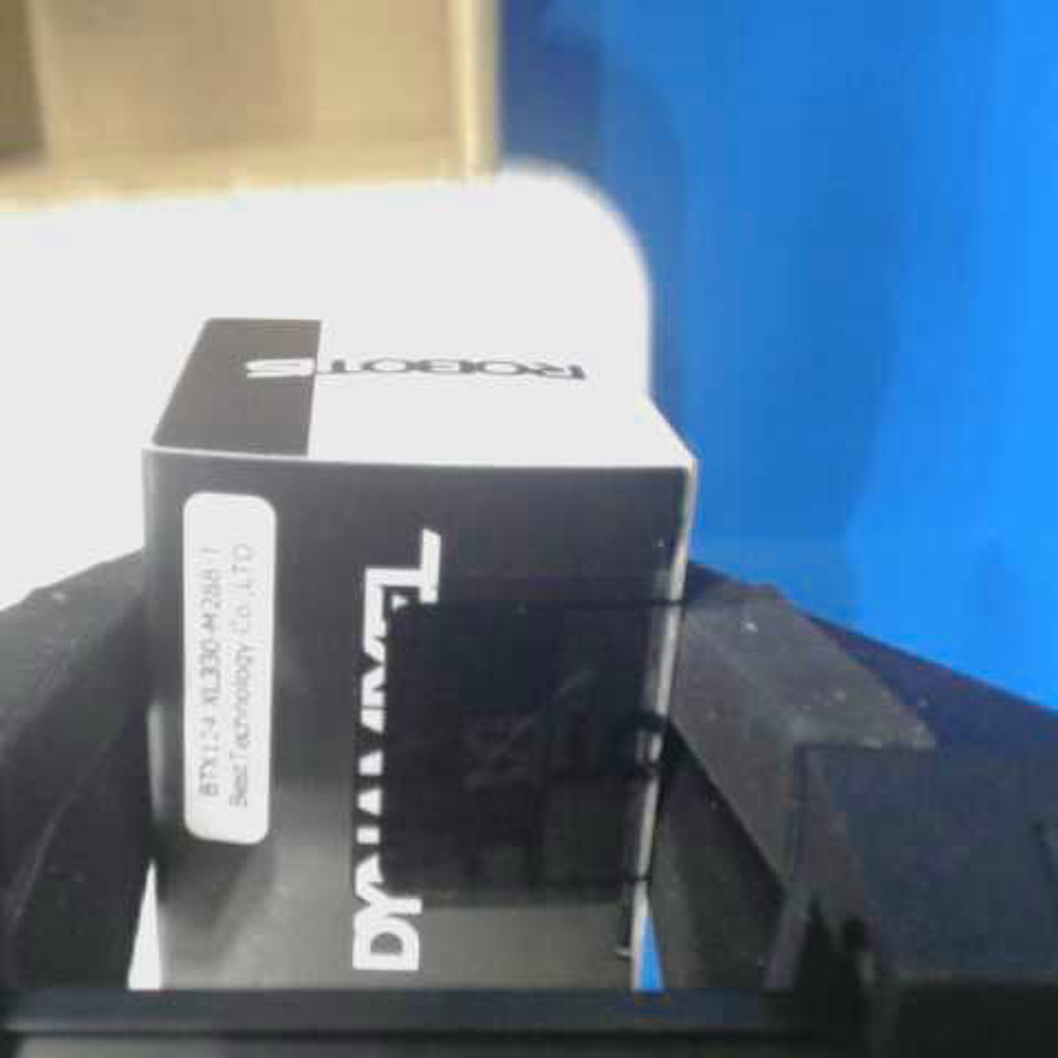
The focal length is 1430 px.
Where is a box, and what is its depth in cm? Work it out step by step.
Pixel: (419, 541)
Endpoints: (155, 653), (671, 653)
Apparent size = 671 - 155 = 516 px
Actual size ≈ 4.5 cm
Depth = focal length * actual size / apparent size = 1430 * 4.5 / 516 = 12.5 cm
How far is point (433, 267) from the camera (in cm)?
32.2
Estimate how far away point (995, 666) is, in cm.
35.0
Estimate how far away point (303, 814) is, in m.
0.13
